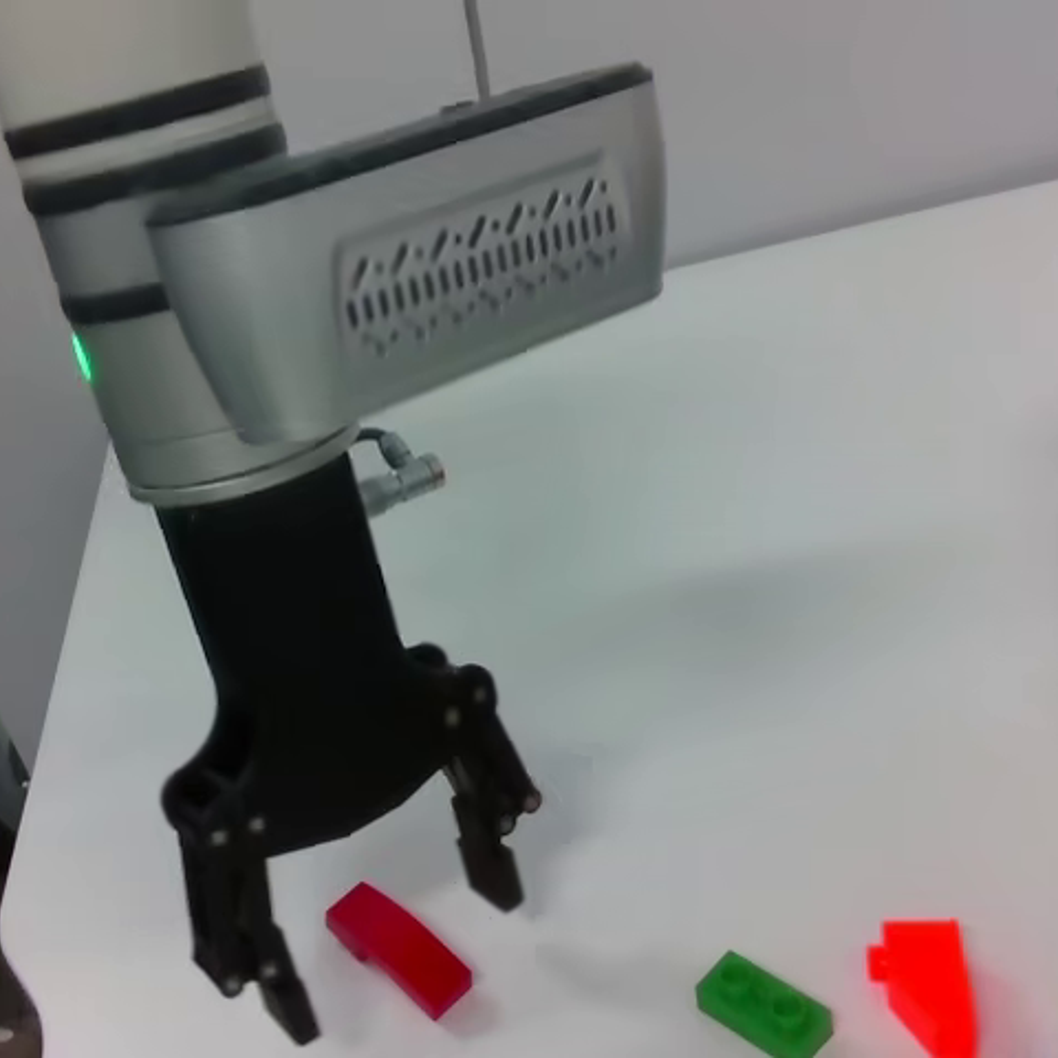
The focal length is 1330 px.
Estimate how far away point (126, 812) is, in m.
0.469
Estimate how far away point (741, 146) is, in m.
0.735
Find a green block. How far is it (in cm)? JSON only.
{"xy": [754, 1003], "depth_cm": 34.4}
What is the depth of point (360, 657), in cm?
31.8
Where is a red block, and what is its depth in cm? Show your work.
Pixel: (373, 926)
Edge pixels: (382, 969), (420, 923)
Apparent size = √((420 − 382)² + (969 − 923)²) = 60 px
Actual size ≈ 1.6 cm
Distance = focal length × actual size / apparent size = 1330 × 1.6 / 60 = 35.5 cm
